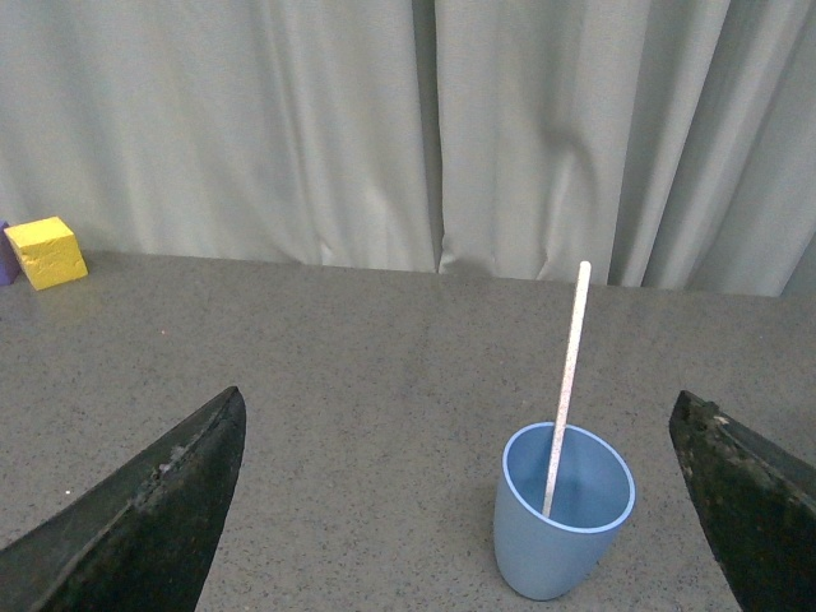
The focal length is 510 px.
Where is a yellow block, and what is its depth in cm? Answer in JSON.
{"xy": [47, 250], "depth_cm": 60.4}
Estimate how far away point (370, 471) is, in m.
0.417
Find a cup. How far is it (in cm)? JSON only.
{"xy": [561, 528], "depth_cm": 27.5}
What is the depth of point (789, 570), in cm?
7.1
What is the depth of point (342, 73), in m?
0.566
